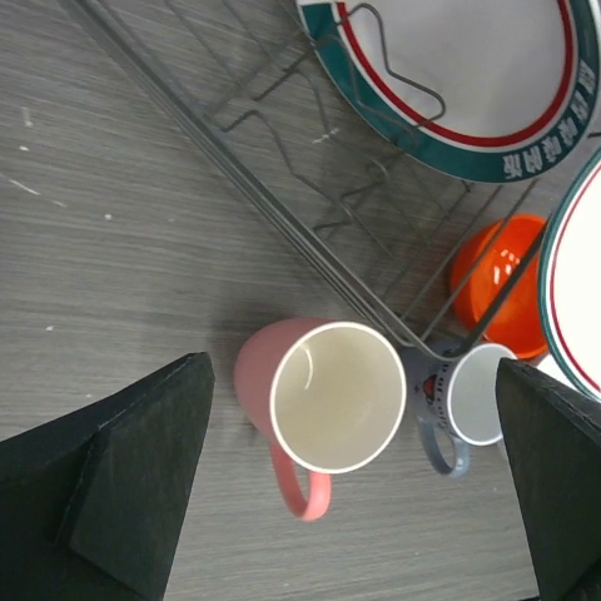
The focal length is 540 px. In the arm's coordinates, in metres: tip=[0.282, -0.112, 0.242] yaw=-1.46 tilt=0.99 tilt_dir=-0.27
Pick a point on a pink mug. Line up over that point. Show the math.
Pink mug: at (319, 378)
Where the gripper would land: (177, 336)
Error right in the picture ≈ 0.091 m
Error up in the picture ≈ -0.029 m
Picture right, in the arm's axes = (cos(yaw), sin(yaw)) = (cos(-1.46), sin(-1.46)) = (0.111, -0.994)
Picture up, in the arm's axes = (-sin(yaw), cos(yaw)) = (0.994, 0.111)
Move = error right · picture right + error up · picture up = 0.091 · (0.111, -0.994) + (-0.029) · (0.994, 0.111) = (-0.019, -0.094) m
Target = tip + move = (0.282, -0.112) + (-0.019, -0.094) = (0.263, -0.206) m
Distance to move = √((-0.019)² + (-0.094)²) = 0.096 m
Lined up already (within 0.02 m)? 0.096 ≥ 0.02, so no
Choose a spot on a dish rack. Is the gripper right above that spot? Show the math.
Dish rack: at (356, 203)
Where the gripper would land: (177, 336)
Error right in the picture ≈ 0.127 m
Error up in the picture ≈ 0.098 m
Picture right, in the arm's axes = (cos(yaw), sin(yaw)) = (cos(-1.46), sin(-1.46)) = (0.111, -0.994)
Picture up, in the arm's axes = (-sin(yaw), cos(yaw)) = (0.994, 0.111)
Move = error right · picture right + error up · picture up = 0.127 · (0.111, -0.994) + 0.098 · (0.994, 0.111) = (0.112, -0.115) m
Target = tip + move = (0.282, -0.112) + (0.112, -0.115) = (0.394, -0.227) m
Distance to move = √(0.112² + (-0.115)²) = 0.161 m
Lined up (within 0.02 m)? 0.161 ≥ 0.02, so no
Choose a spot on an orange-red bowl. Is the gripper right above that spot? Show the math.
Orange-red bowl: at (515, 331)
Where the gripper would land: (177, 336)
Error right in the picture ≈ 0.256 m
Error up in the picture ≈ 0.002 m
Picture right, in the arm's axes = (cos(yaw), sin(yaw)) = (cos(-1.46), sin(-1.46)) = (0.111, -0.994)
Picture up, in the arm's axes = (-sin(yaw), cos(yaw)) = (0.994, 0.111)
Move = error right · picture right + error up · picture up = 0.256 · (0.111, -0.994) + 0.002 · (0.994, 0.111) = (0.030, -0.254) m
Target = tip + move = (0.282, -0.112) + (0.030, -0.254) = (0.312, -0.366) m
Distance to move = √(0.030² + (-0.254)²) = 0.256 m
Lined up (within 0.02 m)? 0.256 ≥ 0.02, so no
